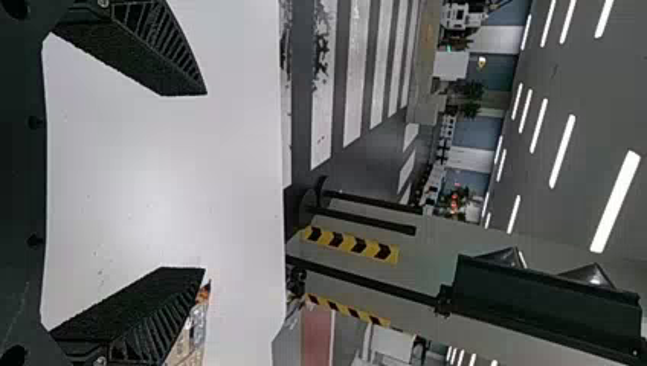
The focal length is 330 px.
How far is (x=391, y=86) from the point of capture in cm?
475.7

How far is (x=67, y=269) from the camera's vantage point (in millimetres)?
324

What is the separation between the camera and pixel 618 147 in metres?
3.60

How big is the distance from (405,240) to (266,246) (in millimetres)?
2198

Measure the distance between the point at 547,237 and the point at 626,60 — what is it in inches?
111.90

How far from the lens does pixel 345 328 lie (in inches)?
192.99

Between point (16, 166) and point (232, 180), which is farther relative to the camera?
point (232, 180)

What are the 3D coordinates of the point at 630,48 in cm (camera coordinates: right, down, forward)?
(353.9, -154.1, 378.9)

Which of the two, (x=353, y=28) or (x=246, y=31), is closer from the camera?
(x=246, y=31)

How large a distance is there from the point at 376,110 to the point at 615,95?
112.33 inches

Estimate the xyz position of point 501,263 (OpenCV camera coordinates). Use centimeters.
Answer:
(90.1, 41.5, 167.0)

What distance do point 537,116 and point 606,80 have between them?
377.7 centimetres

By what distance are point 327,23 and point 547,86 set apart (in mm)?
7210

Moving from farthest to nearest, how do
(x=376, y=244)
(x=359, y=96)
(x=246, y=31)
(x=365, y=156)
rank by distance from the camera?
(x=365, y=156), (x=359, y=96), (x=376, y=244), (x=246, y=31)

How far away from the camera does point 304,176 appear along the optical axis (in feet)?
8.54

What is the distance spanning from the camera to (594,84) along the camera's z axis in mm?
4656

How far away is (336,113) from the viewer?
2968 millimetres

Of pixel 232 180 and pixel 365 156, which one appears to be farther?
pixel 365 156

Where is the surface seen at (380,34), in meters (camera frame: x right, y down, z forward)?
(0.655, -1.695, 3.791)

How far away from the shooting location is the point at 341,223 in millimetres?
2831

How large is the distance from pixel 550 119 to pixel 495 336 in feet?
19.59

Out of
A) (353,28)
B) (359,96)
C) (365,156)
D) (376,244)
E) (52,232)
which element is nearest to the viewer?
(52,232)

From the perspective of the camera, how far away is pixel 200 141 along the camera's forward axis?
1.503 ft
